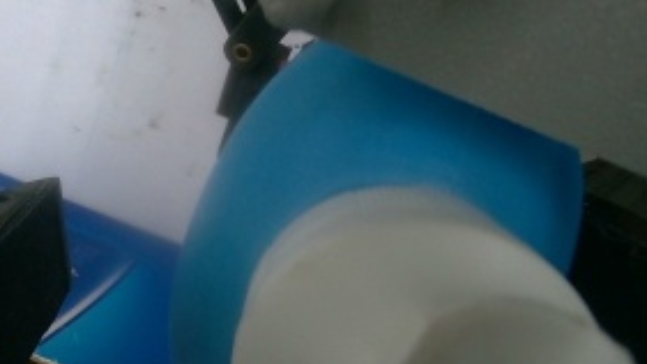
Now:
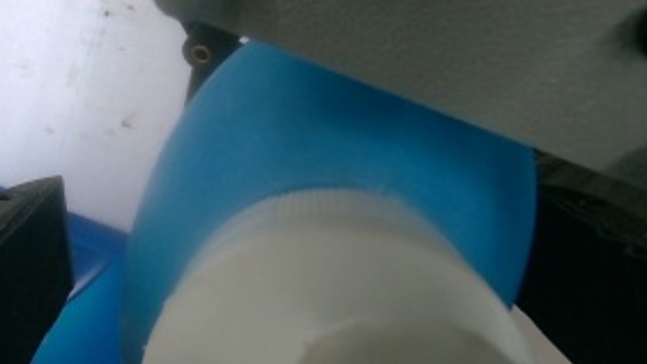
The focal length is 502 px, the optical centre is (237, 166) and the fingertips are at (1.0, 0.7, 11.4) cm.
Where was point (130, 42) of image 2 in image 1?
[160, 43]
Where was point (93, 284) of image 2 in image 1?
[120, 283]
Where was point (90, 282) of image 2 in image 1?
[118, 281]
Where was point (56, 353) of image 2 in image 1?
[86, 353]
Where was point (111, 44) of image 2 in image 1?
[141, 45]
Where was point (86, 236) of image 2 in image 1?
[109, 234]
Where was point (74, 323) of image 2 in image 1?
[104, 323]
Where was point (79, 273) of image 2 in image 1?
[104, 272]
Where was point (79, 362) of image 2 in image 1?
[111, 363]
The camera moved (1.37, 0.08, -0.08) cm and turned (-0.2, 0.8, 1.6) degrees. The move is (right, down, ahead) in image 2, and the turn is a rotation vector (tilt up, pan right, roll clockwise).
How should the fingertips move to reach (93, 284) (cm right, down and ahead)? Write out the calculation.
In image 1: (120, 283)
Lens distortion: small
With the camera's turn undone = (120, 283) rotated by (0.2, -0.8, -1.6) degrees = (116, 285)
Shift in x = 116 - 93 = 23 px
Pixels from centre = 116 - 237 = -121 px
Depth = (focal length * move right - pixels from centre * move ahead) / shift = (502 * 1.37 - (-121) * (-0.08)) / 23 = (687.74 - 9.68) / 23 = 678.06 / 23 = 29.5 cm
Right of the camera = (x - centre x) * depth / focal length = (93 - 237) * 29.5 / 502 = -8.5 cm
Down from the camera = (y - centre y) * depth / focal length = (284 - 166) * 29.5 / 502 = 6.9 cm
From the fingertips = (right, down, depth) - fingertips = (-8.5, 6.9, 29.5) - (1.0, 0.7, 11.4) = (-9.5, 6.2, 18.1) cm
Is that point where the fingertips would close? no
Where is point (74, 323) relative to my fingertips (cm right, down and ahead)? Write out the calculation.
In image 1: (104, 323)
Lens distortion: small
With the camera's turn undone = (104, 323) rotated by (0.2, -0.8, -1.6) degrees = (101, 325)
Shift in x = 101 - 74 = 27 px
Pixels from centre = 101 - 237 = -136 px
Depth = (focal length * move right - pixels from centre * move ahead) / shift = (502 * 1.37 - (-136) * (-0.08)) / 27 = (687.74 - 10.88) / 27 = 676.86 / 27 = 25.1 cm
Right of the camera = (x - centre x) * depth / focal length = (74 - 237) * 25.1 / 502 = -8.2 cm
Down from the camera = (y - centre y) * depth / focal length = (323 - 166) * 25.1 / 502 = 7.9 cm
From the fingertips = (right, down, depth) - fingertips = (-8.2, 7.9, 25.1) - (1.0, 0.7, 11.4) = (-9.2, 7.2, 13.7) cm
Is that point where the fingertips would close? no
